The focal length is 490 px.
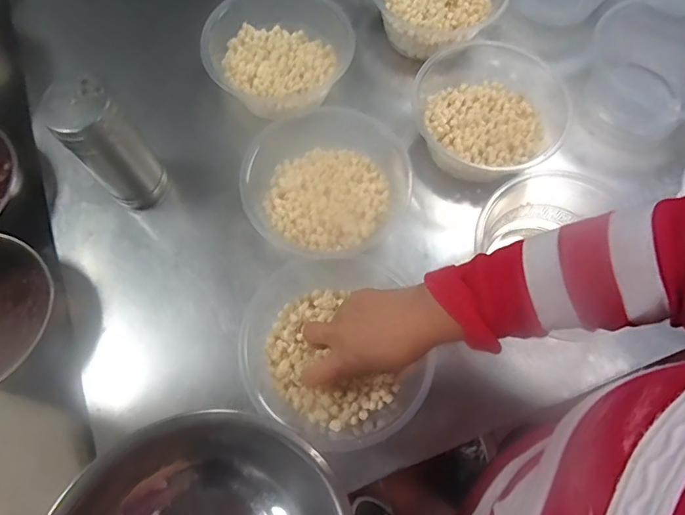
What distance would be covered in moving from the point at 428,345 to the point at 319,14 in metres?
0.440

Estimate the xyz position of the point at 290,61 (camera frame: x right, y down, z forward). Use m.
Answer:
(-0.062, -0.235, 0.587)

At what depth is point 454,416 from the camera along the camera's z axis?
0.478 metres

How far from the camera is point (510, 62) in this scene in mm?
622

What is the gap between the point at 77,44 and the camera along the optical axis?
657mm

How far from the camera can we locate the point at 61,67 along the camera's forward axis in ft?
2.098

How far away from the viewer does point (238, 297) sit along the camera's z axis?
0.511 metres

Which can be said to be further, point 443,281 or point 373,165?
point 373,165

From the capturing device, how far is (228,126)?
0.602 metres

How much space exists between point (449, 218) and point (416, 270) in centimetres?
8.3

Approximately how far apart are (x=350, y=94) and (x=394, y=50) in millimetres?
130

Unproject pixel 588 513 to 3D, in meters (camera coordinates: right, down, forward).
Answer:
(0.115, 0.120, 0.229)

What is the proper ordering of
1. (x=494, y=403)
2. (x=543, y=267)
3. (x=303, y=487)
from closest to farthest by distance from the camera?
(x=303, y=487)
(x=543, y=267)
(x=494, y=403)

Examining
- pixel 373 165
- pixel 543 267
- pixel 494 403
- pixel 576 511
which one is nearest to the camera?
pixel 576 511

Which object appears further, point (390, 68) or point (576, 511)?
point (390, 68)

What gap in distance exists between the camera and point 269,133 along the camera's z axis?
53.6cm

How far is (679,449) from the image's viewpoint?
0.215m

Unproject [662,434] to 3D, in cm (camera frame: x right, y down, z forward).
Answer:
(14.7, 8.1, 22.5)

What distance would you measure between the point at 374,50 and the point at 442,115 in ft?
0.585

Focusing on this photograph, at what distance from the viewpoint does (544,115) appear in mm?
587

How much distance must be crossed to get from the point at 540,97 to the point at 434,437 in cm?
41.7

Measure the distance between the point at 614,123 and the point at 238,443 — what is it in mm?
575
